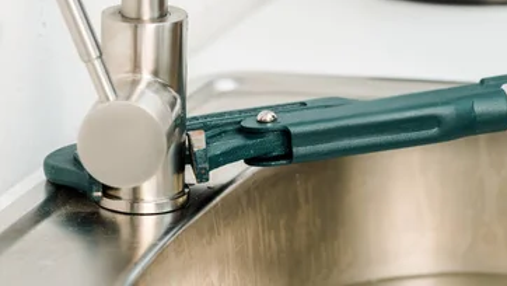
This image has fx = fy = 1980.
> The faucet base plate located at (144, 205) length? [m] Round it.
0.05m
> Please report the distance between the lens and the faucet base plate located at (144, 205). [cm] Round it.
107cm
